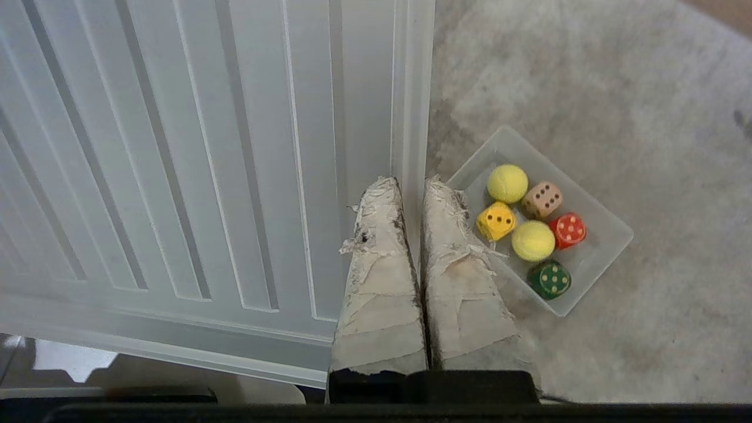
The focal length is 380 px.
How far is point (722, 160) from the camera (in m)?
0.650
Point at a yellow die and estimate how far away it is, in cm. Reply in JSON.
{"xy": [497, 222], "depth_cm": 59.5}
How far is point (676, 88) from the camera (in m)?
0.673
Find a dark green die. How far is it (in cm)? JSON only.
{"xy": [549, 278], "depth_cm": 57.2}
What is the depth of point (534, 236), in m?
0.580
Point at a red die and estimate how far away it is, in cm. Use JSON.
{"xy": [567, 227], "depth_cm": 58.3}
